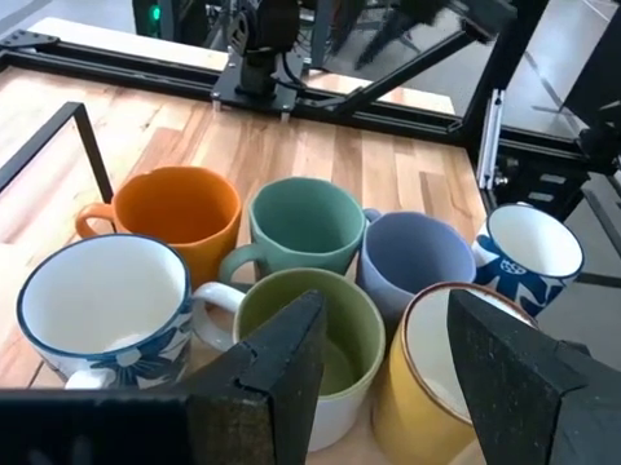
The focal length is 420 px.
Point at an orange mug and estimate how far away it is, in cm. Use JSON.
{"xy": [177, 206], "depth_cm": 34.2}
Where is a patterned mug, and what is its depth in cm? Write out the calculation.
Pixel: (528, 253)
Edge pixels: (481, 230), (570, 283)
Apparent size = √((570 - 481)² + (283 - 230)²) = 104 px
Physical size ≈ 7.7 cm
Distance from the camera = focal length · physical size / apparent size = 420 · 7.7 / 104 = 31.1 cm
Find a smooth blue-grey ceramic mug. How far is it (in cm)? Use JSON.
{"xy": [417, 256], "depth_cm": 36.8}
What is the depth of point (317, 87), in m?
0.768
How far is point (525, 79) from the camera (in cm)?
318.9
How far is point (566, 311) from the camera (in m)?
1.761
